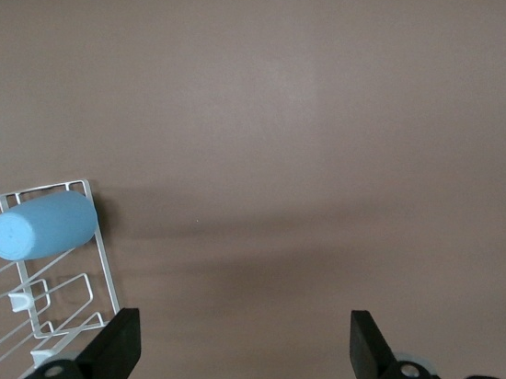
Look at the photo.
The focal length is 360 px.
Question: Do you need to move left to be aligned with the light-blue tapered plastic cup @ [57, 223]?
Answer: yes

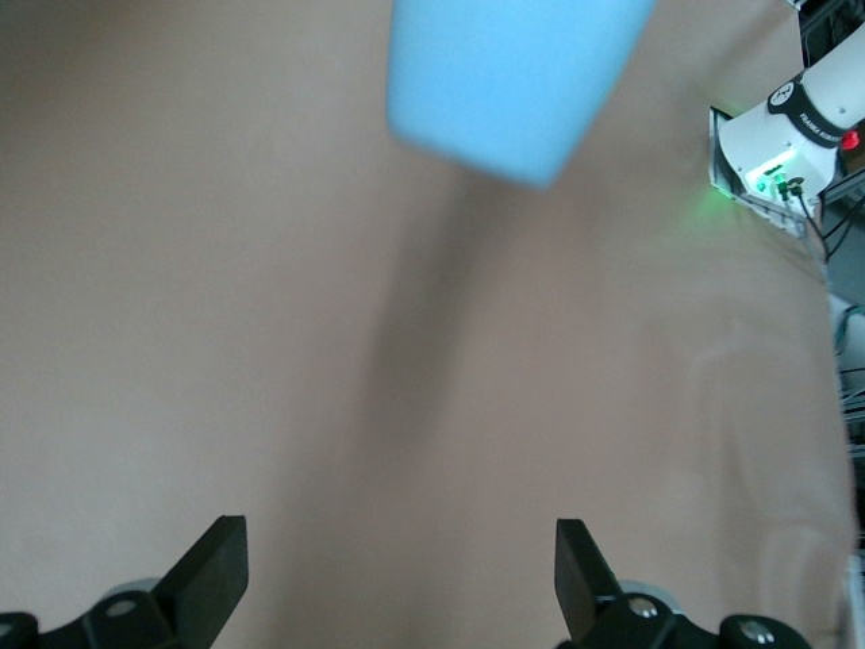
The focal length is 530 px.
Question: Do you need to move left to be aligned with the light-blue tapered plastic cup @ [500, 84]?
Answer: no

